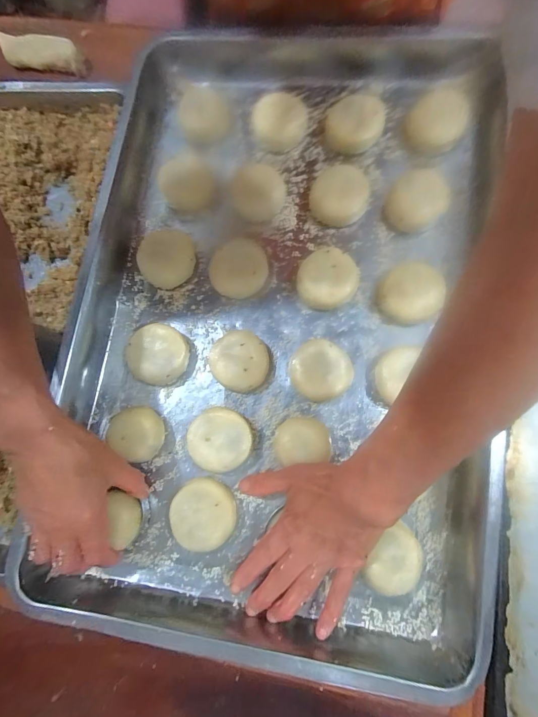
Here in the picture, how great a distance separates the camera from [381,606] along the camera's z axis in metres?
0.297

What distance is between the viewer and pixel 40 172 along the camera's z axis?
47.6 cm

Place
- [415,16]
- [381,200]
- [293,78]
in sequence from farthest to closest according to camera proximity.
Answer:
[415,16]
[293,78]
[381,200]

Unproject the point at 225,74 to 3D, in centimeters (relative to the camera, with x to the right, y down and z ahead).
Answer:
(-5.3, -33.8, 42.5)

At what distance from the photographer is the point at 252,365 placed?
33.2 centimetres

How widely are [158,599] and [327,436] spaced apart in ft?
0.693

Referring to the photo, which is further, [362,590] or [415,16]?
[415,16]

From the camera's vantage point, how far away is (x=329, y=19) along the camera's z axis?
0.460 m

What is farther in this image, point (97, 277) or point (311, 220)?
point (311, 220)

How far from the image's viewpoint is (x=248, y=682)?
333 mm

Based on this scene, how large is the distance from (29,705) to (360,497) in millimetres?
418

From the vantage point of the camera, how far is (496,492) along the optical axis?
0.907 ft

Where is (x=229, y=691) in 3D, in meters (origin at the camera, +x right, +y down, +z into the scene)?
(-0.040, 0.336, 0.332)

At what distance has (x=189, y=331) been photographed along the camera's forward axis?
36.1cm

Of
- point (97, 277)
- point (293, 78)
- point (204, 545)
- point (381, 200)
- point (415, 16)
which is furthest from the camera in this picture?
point (415, 16)

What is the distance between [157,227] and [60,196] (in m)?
0.198

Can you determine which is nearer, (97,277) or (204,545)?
(204,545)

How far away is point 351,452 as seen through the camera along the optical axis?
324mm

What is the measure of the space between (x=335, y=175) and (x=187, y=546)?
0.391 m

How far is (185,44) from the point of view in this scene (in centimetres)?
41.1

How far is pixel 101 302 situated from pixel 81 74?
1.378 feet

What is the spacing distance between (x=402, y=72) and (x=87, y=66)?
45.6cm

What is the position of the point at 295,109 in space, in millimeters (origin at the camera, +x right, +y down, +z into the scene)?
(29, -278, 399)
